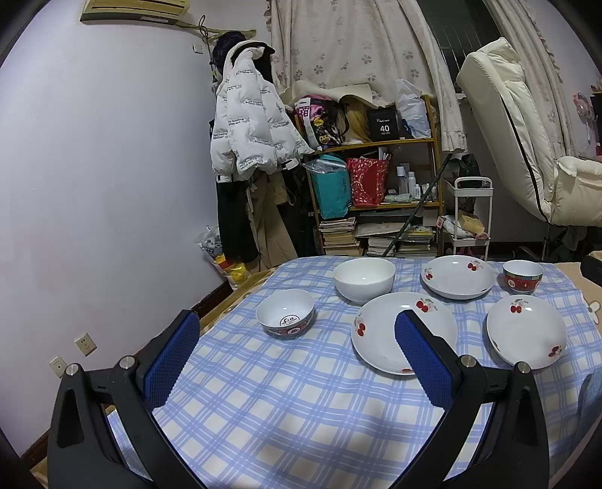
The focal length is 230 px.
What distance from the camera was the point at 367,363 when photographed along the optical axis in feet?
1.06

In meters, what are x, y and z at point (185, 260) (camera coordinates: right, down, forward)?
(-0.625, 0.087, 1.185)

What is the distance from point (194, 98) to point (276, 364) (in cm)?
150.4

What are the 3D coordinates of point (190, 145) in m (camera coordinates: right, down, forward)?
(-0.628, -0.584, 1.173)

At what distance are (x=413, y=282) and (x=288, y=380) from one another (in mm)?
350

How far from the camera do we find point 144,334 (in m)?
0.94

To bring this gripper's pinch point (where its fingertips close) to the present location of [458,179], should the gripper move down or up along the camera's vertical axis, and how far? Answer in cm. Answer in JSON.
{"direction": "up", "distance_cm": 30.6}

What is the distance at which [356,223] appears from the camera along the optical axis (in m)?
1.28

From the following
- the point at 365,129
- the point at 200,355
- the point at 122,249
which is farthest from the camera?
the point at 365,129

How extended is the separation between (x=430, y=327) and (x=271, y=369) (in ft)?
0.95

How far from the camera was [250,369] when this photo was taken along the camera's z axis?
354mm

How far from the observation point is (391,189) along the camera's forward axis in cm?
122.1

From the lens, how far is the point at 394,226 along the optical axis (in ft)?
3.83

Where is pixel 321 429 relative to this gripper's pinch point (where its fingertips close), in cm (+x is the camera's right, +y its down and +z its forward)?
(3.1, 20.7, 10.3)

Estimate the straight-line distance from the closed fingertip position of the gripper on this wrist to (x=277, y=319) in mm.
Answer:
351

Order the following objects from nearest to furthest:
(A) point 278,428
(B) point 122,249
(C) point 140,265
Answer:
(A) point 278,428, (B) point 122,249, (C) point 140,265

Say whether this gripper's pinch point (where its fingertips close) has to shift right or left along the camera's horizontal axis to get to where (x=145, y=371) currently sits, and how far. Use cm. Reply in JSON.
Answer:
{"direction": "left", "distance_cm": 5.2}

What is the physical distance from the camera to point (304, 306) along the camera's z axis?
0.46 metres

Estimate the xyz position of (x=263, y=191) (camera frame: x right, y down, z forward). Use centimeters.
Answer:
(-18.1, -28.0, 119.6)

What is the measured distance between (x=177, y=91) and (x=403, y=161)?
1.41 metres

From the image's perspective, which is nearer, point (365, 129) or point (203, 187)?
point (365, 129)

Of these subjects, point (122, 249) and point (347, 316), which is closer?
point (347, 316)

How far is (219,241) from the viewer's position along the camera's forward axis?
1230mm

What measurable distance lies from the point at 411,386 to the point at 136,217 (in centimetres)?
121.4

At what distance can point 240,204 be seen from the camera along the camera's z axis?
115.8 cm

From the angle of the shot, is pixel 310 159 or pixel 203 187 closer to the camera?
pixel 310 159

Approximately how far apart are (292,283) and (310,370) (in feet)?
0.97
